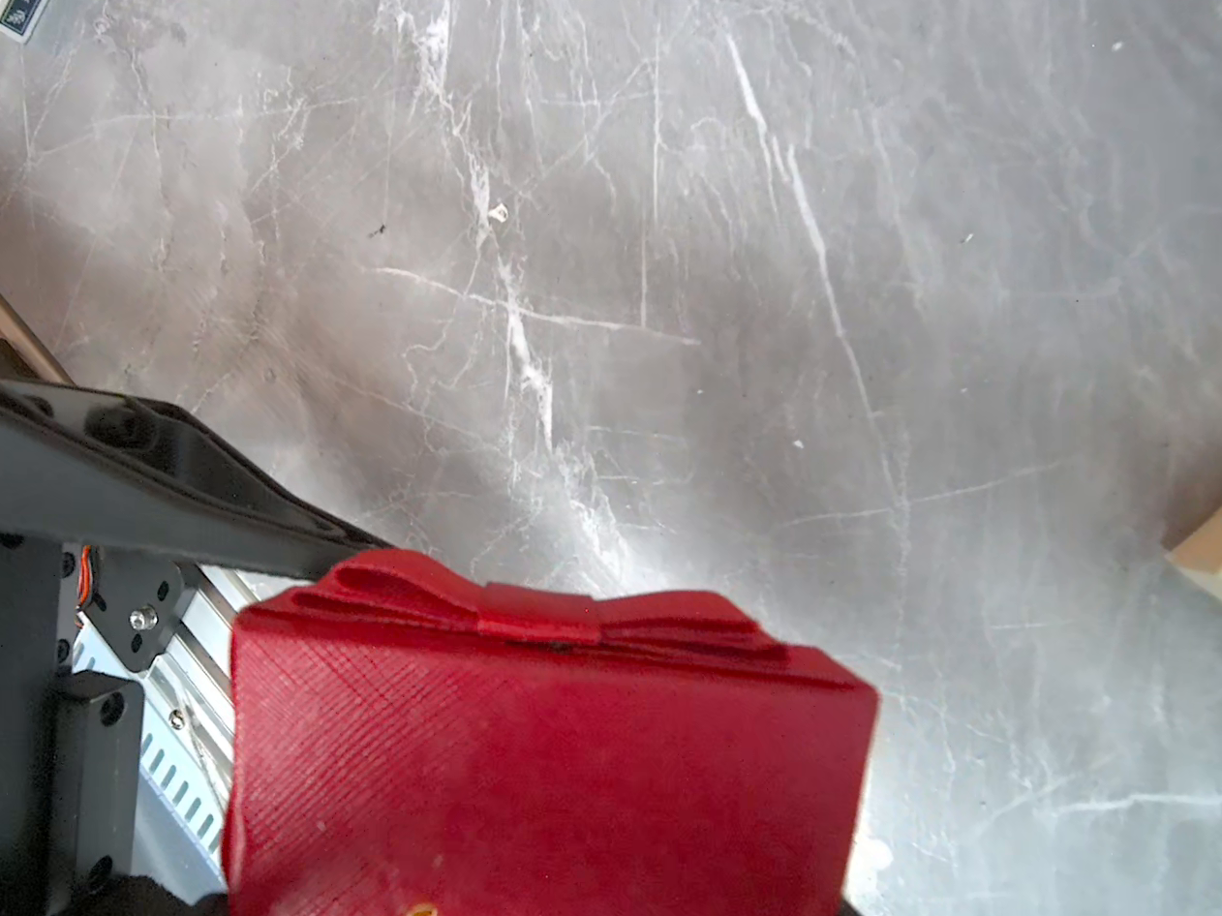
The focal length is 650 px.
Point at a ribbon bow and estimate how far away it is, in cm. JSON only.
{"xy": [514, 610], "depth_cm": 8.9}
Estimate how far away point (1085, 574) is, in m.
0.187
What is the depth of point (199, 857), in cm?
34.8
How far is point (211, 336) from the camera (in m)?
0.311
